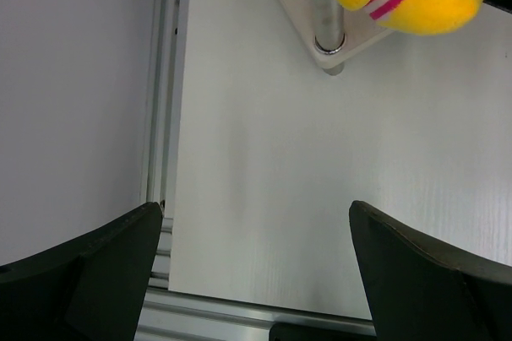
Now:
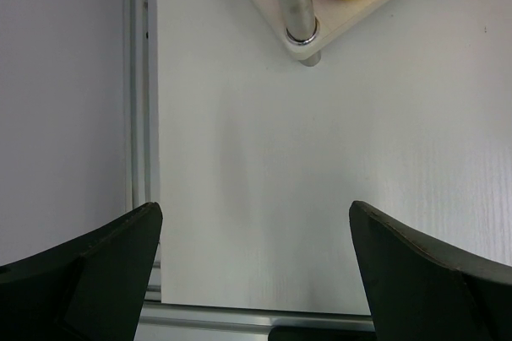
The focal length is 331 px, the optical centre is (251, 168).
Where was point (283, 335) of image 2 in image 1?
[284, 331]
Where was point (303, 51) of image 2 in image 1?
[328, 61]
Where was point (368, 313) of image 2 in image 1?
[369, 316]
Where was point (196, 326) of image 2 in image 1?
[200, 315]
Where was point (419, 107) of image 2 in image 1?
[435, 124]
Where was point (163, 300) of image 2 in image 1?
[170, 288]
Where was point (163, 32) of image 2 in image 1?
[192, 30]
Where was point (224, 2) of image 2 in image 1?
[254, 6]
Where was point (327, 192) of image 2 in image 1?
[338, 198]
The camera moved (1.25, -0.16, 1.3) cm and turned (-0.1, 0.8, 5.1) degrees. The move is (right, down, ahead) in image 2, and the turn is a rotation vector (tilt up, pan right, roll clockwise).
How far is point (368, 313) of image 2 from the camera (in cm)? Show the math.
In image 1: (369, 316)
Lens distortion: small
Without the rotation = (369, 316) rotated by (0.1, -0.8, -5.1) degrees = (376, 304)
Parallax in y = 304 - 313 = -9 px, too small to triangulate
Depth ≈ 32.6 cm
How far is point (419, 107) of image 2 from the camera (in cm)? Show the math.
In image 1: (435, 124)
Lens distortion: small
Without the rotation = (435, 124) rotated by (0.1, -0.8, -5.1) degrees = (424, 108)
Parallax in x = 424 - 419 = 5 px, too small to triangulate
Depth ≈ 32.2 cm
